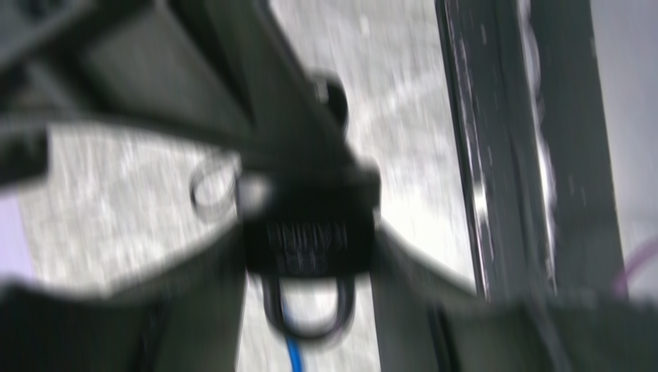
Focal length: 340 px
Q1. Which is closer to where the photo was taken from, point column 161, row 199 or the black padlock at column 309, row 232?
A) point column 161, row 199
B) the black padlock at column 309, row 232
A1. B

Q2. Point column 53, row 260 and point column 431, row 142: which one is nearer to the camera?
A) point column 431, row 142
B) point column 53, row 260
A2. A

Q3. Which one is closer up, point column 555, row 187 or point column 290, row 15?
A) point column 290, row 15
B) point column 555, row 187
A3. B

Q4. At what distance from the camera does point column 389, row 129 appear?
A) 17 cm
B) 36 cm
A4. B

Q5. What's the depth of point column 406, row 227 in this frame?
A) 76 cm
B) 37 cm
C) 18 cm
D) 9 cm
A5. B

